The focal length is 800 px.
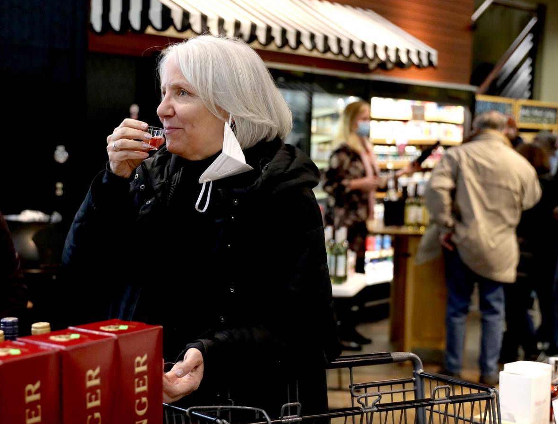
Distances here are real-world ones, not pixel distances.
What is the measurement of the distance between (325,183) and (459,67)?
162 inches

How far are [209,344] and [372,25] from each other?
7.19 metres

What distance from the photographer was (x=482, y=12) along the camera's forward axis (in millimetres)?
12448

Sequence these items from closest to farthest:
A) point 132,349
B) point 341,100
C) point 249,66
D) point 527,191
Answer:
point 132,349 < point 249,66 < point 527,191 < point 341,100

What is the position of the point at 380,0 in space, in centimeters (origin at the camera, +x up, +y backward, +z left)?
(243, -911, -117)

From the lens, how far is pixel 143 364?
120 cm

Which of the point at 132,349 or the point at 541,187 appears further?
the point at 541,187

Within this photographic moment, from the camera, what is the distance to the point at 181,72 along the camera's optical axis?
1.79 meters

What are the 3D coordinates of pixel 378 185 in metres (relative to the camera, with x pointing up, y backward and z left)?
(0.23, -7.03, -0.88)

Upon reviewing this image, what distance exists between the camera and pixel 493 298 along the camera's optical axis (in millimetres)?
5697

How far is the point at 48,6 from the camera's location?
5.90m

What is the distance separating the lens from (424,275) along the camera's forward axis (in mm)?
6392

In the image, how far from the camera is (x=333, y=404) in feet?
17.0

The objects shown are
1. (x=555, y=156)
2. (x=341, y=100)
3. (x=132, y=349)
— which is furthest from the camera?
(x=555, y=156)

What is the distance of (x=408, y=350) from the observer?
6.41 meters

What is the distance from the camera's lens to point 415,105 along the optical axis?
954 centimetres

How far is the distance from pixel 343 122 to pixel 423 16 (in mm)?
3314

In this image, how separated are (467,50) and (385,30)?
98.6 inches

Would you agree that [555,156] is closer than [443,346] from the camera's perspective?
No

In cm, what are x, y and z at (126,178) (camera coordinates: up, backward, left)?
(7, -177, 33)

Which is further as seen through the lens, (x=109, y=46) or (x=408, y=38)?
(x=408, y=38)

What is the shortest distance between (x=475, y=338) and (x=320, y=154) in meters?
2.39

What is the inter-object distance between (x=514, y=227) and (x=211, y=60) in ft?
14.8
